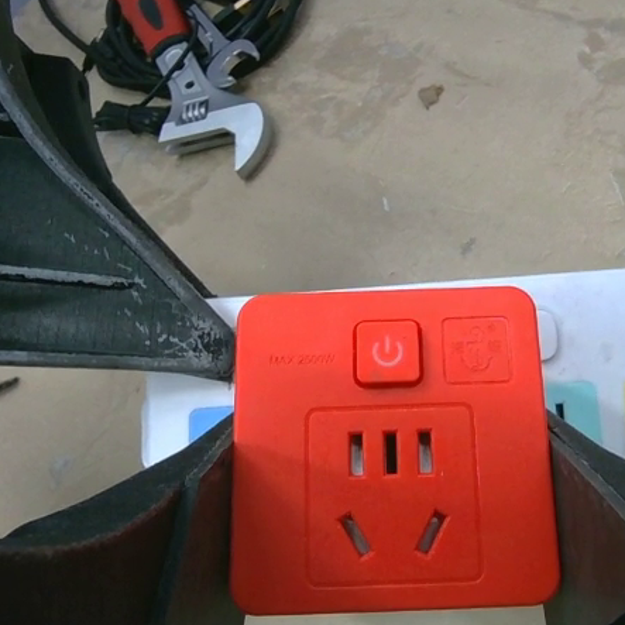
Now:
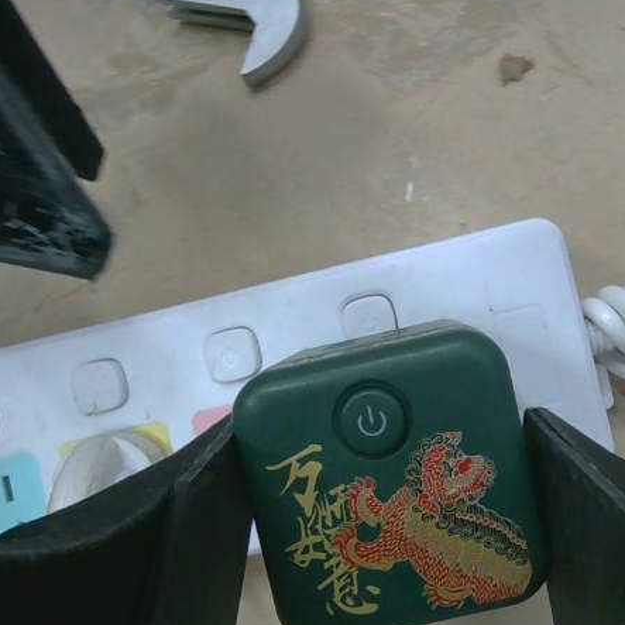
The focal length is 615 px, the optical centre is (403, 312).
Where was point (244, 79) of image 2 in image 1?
[239, 175]
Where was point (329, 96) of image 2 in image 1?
[304, 164]
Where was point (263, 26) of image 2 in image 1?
[240, 133]
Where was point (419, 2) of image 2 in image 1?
[347, 78]
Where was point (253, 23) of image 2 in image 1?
[232, 134]
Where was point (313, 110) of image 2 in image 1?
[296, 177]
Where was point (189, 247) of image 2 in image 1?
hidden
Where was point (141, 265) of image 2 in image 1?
hidden
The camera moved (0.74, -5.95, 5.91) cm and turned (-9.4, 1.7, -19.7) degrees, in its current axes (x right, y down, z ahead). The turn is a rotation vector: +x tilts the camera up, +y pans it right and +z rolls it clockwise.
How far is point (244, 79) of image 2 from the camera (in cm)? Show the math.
In image 1: (239, 175)
Lens distortion: small
With the camera's turn undone = (239, 175) rotated by (9.4, -1.7, 19.7) degrees = (287, 9)
Parallax in y = 9 − 79 = -70 px
Pixels from centre = 9 − 312 = -303 px
Depth = (focal length × move down − pixels from centre × move ahead) ÷ parallax = (615 × (-5.95) − (-303) × 5.91) ÷ (-70) = (-3659.25 − (-1790.73)) ÷ (-70) = -1868.52 ÷ (-70) = 26.7 cm
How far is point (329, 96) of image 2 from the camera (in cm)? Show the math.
In image 1: (304, 164)
Lens distortion: small
With the camera's turn undone = (304, 164) rotated by (9.4, -1.7, 19.7) degrees = (356, 23)
Parallax in y = 23 − 96 = -73 px
Pixels from centre = 23 − 312 = -289 px
Depth = (focal length × move down − pixels from centre × move ahead) ÷ parallax = (615 × (-5.95) − (-289) × 5.91) ÷ (-73) = (-3659.25 − (-1707.99)) ÷ (-73) = -1951.26 ÷ (-73) = 26.7 cm
